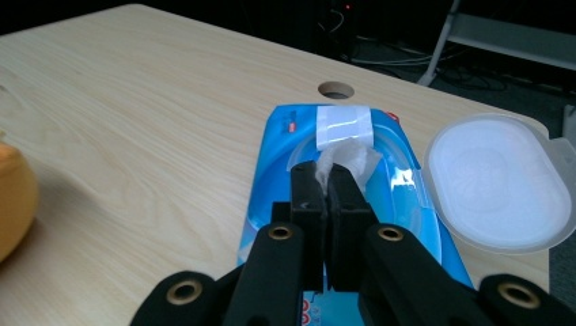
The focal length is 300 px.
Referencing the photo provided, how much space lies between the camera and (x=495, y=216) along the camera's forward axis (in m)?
0.16

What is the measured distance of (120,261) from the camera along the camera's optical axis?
0.705ft

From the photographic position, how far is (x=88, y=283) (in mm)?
203

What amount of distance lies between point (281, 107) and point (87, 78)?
32.8cm

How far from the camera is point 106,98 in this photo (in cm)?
37.4

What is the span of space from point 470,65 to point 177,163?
2.32m

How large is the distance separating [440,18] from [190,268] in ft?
7.42

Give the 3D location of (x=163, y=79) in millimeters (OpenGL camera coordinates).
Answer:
(-175, 118, -415)

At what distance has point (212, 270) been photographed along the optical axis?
21.2 cm

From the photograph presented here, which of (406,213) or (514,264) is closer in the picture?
(406,213)

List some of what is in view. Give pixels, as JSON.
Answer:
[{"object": "white wipe", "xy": [348, 158]}]

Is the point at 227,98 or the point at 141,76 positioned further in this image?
the point at 141,76

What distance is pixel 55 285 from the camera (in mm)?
201

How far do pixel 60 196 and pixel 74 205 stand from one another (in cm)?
2.0

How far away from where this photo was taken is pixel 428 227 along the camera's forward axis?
0.17 metres

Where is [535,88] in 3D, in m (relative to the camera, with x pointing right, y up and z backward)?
(1.589, 0.474, -1.875)

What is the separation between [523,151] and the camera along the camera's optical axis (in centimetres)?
16.5

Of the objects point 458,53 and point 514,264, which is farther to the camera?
point 458,53
